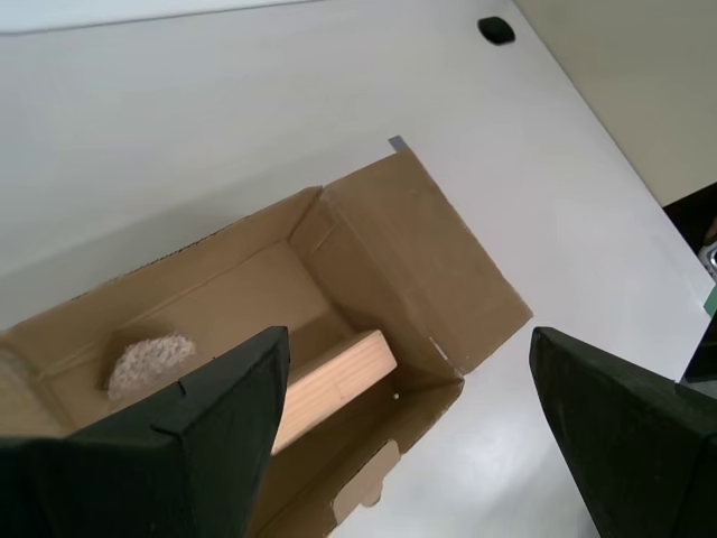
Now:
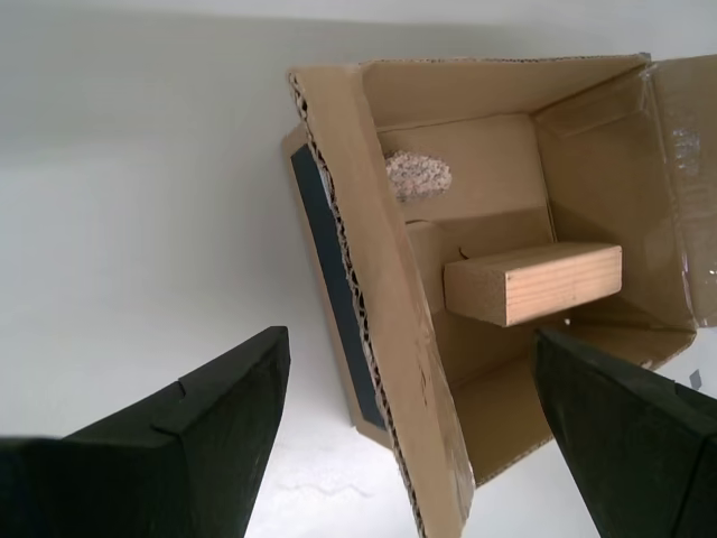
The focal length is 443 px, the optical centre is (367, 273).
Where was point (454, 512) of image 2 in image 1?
out of view
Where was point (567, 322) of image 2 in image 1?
[396, 396]
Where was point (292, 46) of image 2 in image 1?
[28, 290]
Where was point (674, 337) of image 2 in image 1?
[452, 389]
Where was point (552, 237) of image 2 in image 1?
[348, 332]
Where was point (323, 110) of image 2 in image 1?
out of view
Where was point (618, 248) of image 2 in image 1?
[378, 332]
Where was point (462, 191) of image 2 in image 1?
[235, 335]
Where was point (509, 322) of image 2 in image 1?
[276, 449]
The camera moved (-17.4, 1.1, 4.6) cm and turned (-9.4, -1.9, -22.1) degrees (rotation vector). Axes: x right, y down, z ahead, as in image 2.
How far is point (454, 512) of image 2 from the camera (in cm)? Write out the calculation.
Match in image 1: out of view, so can't triangulate
Estimated depth ≈ 15.5 cm
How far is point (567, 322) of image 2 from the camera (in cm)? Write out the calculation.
Match in image 1: (396, 396)
Lens distortion: small
Corrected for the turn = (396, 396) rotated by (9.4, 1.9, 22.1) degrees = (376, 327)
Parallax in x = 376 − 567 = -191 px
Pixels from centre = 376 − 367 = 9 px
Depth = (focal length × move right − pixels from centre × move ahead) / parallax = (443 × (-17.4) − 9 × 4.6) / (-191) = (-7708.2 − 41.4) / (-191) = -7749.6 / (-191) = 40.6 cm
